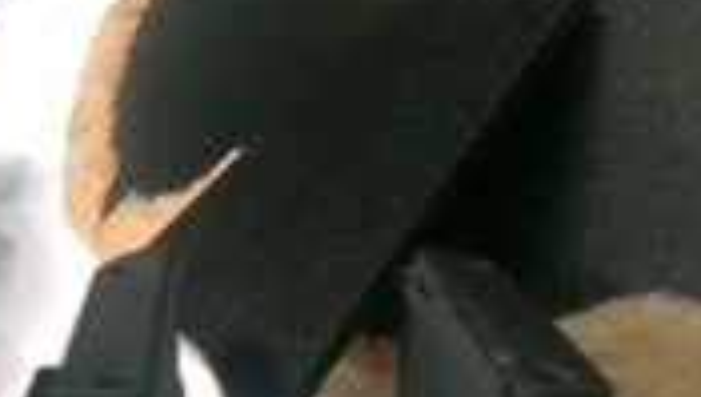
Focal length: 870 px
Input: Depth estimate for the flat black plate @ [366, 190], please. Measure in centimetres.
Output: 12
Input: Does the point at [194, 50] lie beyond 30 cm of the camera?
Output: no
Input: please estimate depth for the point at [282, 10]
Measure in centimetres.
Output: 19
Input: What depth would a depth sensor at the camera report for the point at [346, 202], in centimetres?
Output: 13
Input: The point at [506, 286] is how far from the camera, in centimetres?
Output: 9
